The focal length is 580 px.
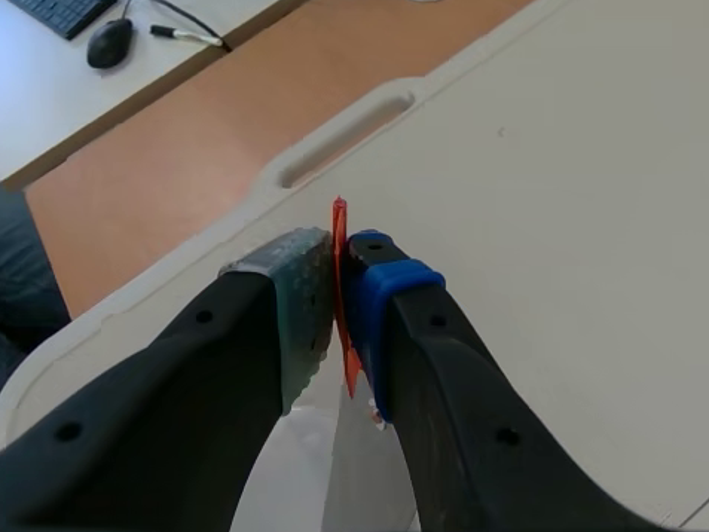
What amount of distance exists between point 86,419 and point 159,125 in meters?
0.758

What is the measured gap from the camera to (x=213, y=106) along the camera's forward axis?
0.756m

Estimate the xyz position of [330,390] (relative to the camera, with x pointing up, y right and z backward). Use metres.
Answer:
(-0.060, -0.011, -0.289)

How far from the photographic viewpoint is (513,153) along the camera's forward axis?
1.053 ft

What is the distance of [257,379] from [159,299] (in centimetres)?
26.1

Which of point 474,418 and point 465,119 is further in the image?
point 465,119

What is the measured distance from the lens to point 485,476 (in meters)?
0.061

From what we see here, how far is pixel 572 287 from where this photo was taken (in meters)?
0.274

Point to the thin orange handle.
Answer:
(339,274)

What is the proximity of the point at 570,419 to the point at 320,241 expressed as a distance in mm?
175

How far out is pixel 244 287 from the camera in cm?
10.0

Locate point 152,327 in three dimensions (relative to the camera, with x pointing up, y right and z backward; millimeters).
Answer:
(-34, -112, -334)

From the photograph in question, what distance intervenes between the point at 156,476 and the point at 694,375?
238 millimetres

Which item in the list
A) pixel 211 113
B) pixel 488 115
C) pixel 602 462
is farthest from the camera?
pixel 211 113

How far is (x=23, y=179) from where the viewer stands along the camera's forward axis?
0.801m

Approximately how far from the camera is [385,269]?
0.106 meters

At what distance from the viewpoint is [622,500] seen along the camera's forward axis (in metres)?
0.226

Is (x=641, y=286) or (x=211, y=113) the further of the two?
(x=211, y=113)
